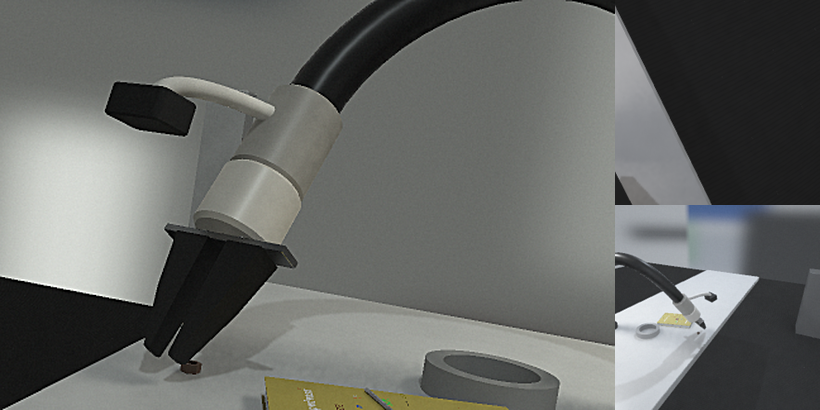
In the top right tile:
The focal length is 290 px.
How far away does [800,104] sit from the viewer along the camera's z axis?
4.039 ft

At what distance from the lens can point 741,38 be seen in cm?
120.5

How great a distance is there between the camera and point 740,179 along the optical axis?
3.700ft

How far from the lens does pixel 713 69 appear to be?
1.158 meters

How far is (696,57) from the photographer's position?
1.148m

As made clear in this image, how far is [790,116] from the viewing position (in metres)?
1.212

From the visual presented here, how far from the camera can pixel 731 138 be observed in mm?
1139

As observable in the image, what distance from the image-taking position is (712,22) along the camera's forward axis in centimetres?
118.4
